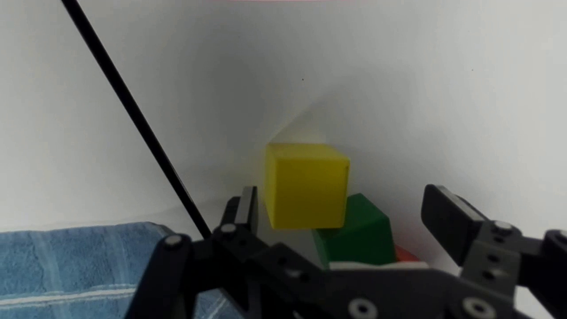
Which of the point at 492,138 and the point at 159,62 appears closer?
the point at 159,62

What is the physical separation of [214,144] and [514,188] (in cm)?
27.2

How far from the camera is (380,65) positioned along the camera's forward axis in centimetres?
23.2

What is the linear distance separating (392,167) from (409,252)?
0.081m

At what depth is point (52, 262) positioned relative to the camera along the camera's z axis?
231 millimetres

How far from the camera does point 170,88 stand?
0.214 metres

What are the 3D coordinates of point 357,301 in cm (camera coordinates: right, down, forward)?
(1.9, 3.4, 7.3)

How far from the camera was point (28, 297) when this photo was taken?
236 millimetres

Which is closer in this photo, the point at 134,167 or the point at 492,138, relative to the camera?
the point at 134,167

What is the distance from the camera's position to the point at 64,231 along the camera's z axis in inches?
8.95

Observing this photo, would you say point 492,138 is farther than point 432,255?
No

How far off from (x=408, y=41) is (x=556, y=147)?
17.7cm

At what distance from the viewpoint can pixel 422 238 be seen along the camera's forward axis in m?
0.278

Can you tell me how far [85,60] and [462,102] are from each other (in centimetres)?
28.5

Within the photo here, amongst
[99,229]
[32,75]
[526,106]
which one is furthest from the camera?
[526,106]

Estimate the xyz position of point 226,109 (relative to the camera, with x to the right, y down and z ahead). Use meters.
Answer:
(-0.039, -0.037, 0.223)

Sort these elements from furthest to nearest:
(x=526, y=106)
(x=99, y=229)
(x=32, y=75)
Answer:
(x=526, y=106)
(x=99, y=229)
(x=32, y=75)

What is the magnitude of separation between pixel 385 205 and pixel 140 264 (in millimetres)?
208

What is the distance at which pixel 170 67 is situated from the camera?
0.690 ft

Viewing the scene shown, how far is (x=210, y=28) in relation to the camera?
0.208m

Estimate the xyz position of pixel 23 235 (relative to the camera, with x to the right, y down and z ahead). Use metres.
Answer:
(-0.188, 0.056, 0.224)

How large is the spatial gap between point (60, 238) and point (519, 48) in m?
0.388

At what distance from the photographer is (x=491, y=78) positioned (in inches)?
9.78
